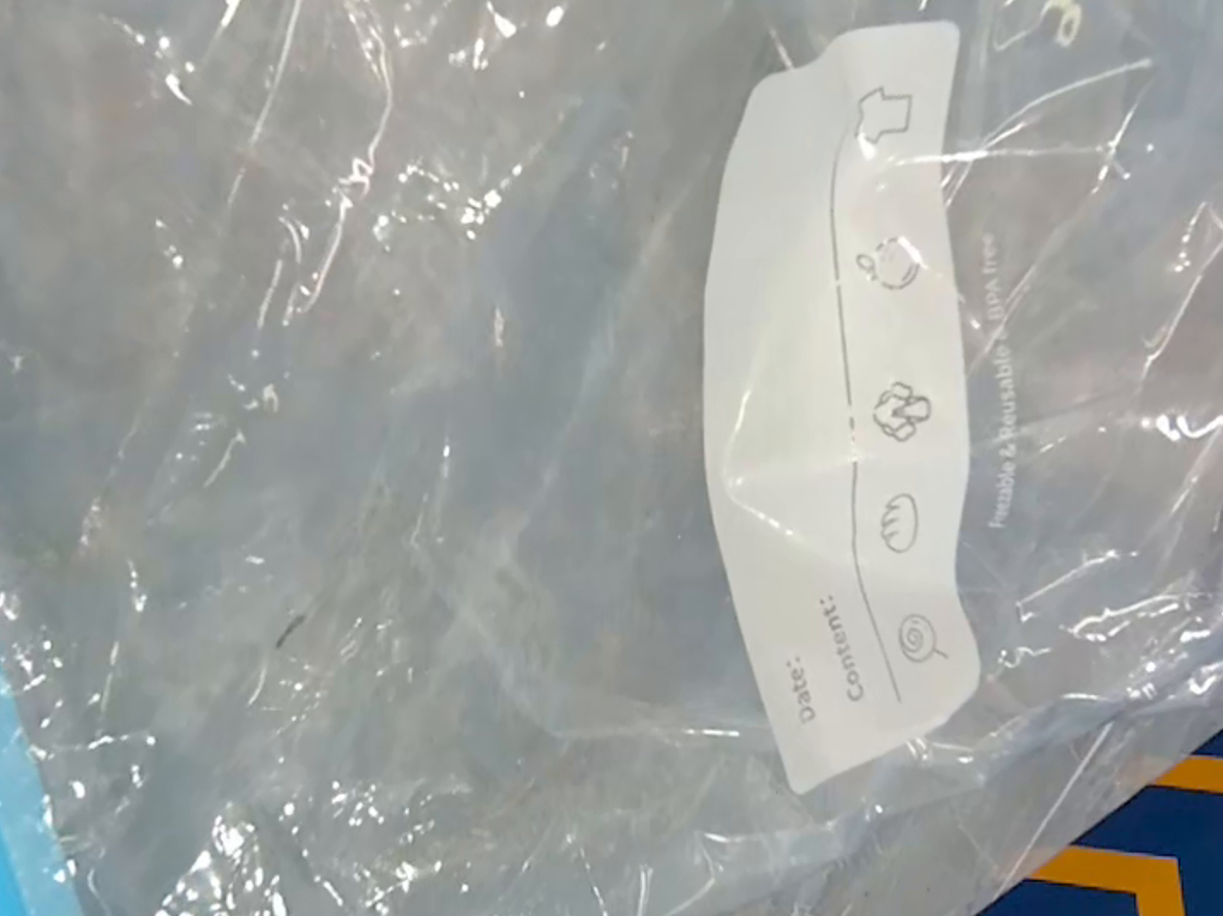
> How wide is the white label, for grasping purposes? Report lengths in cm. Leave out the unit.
5.6
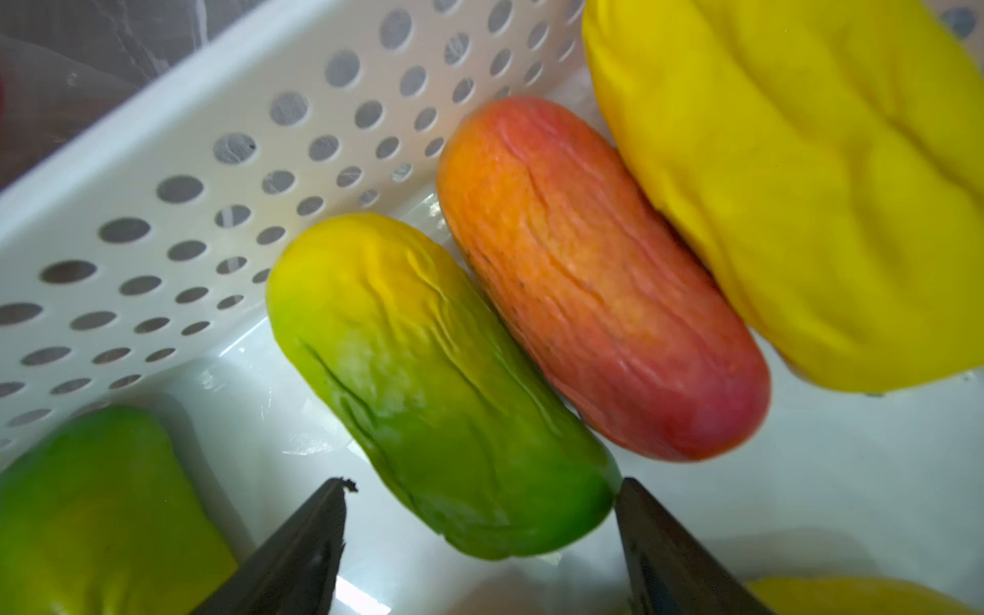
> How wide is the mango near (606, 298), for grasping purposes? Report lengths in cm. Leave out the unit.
4.8
